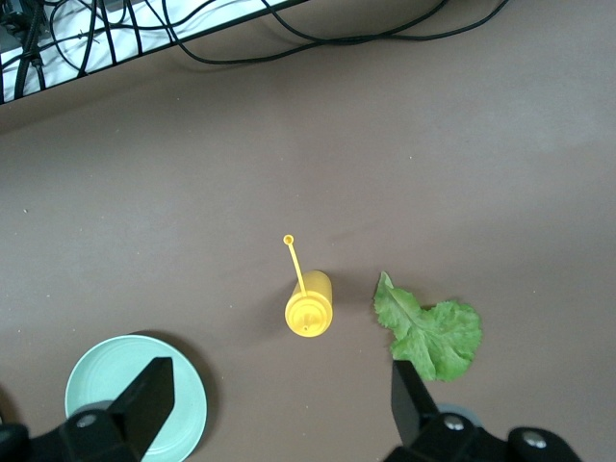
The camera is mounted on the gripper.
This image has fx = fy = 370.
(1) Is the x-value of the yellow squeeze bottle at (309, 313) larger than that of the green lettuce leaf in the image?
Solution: No
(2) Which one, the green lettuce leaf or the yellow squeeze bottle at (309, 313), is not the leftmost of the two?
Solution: The green lettuce leaf
